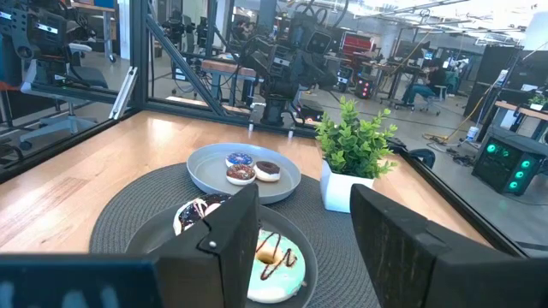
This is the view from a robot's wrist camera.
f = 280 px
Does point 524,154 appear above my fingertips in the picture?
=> yes
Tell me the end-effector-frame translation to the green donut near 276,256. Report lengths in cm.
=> left by 1.0 centimeters, then down by 13.9 centimeters, then forward by 13.1 centimeters
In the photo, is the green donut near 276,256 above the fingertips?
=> no
